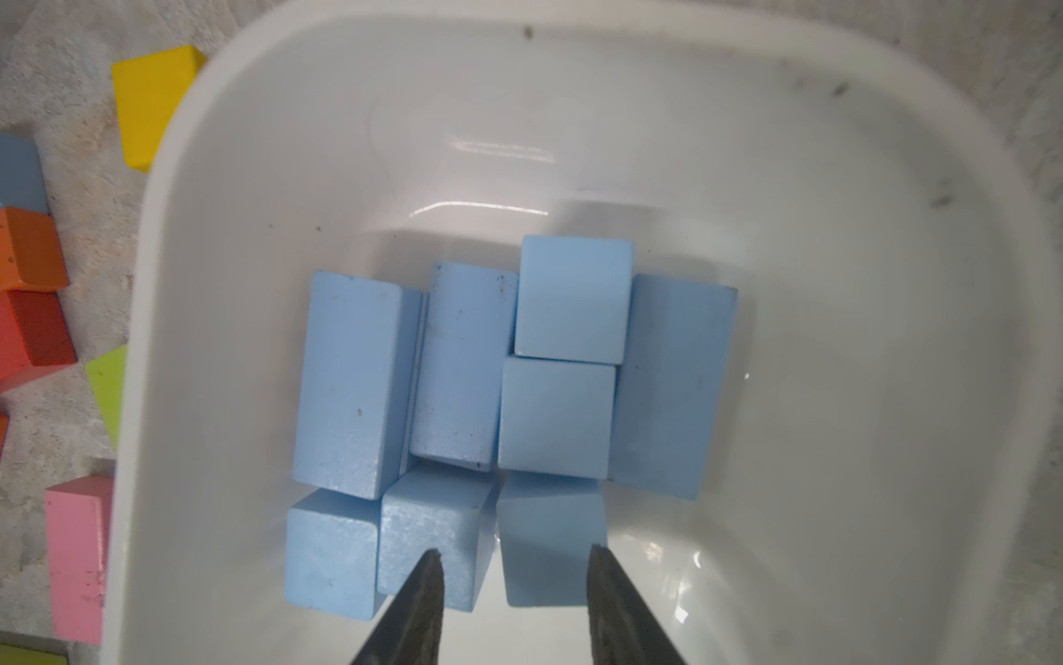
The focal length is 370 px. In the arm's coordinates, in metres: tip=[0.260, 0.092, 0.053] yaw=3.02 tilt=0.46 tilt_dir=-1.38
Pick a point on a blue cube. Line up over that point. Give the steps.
Blue cube: pixel (552, 534)
Where the gripper would land: (524, 542)
Gap right in the picture: about 0.009 m
Gap up in the picture: about 0.002 m
Picture right, in the arm's axes = (cos(yaw), sin(yaw)) = (cos(3.02), sin(3.02)) = (-0.993, 0.121)
Picture up, in the arm's axes = (-sin(yaw), cos(yaw)) = (-0.121, -0.993)
Move = gap right * picture right + gap up * picture up = 0.009 * (-0.993, 0.121) + 0.002 * (-0.121, -0.993) = (-0.009, -0.001) m
New position = tip + move = (0.260, 0.092) + (-0.009, -0.001) = (0.251, 0.091) m
Length of the move = sqrt((-0.009)^2 + (-0.001)^2) = 0.009 m
Lined up to begin with (within 0.02 m)? 0.009 < 0.02, so yes
